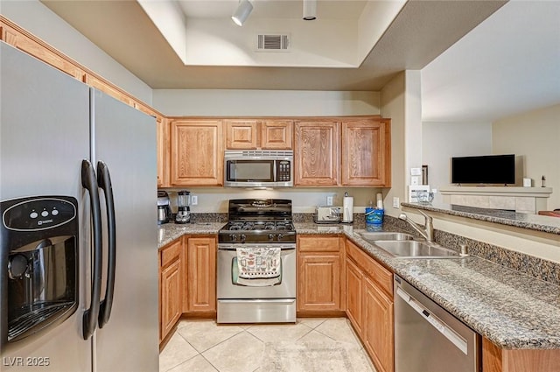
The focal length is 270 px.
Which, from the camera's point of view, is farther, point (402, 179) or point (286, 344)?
point (402, 179)

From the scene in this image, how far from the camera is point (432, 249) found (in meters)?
2.05

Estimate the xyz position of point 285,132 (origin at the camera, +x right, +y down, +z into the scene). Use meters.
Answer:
(0.06, -0.61, 3.08)

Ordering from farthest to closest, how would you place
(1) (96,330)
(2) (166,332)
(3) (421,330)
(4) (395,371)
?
(2) (166,332), (4) (395,371), (3) (421,330), (1) (96,330)

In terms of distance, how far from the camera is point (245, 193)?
11.1 ft

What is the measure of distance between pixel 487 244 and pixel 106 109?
215cm

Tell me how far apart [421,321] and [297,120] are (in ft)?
7.56

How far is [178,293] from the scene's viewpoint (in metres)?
2.61

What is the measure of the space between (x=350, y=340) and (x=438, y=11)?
2.67 m

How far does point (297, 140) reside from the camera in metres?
3.08

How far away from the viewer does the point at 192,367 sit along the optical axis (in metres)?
2.10

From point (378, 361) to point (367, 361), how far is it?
0.95 feet

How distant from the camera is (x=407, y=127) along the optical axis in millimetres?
2723

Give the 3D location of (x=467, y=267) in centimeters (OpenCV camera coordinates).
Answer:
(107, 46, 154)

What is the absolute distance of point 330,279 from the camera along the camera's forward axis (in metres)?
2.77

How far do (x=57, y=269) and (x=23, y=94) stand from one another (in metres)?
0.51

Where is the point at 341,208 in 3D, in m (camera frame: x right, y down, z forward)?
(0.74, 0.27, 3.24)

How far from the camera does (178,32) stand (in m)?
2.37

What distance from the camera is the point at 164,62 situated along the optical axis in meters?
2.53

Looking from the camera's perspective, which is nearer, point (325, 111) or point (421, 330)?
point (421, 330)

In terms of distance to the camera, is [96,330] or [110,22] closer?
[96,330]

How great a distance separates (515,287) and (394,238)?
132 centimetres

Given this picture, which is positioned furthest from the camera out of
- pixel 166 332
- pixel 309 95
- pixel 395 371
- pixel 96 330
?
pixel 309 95
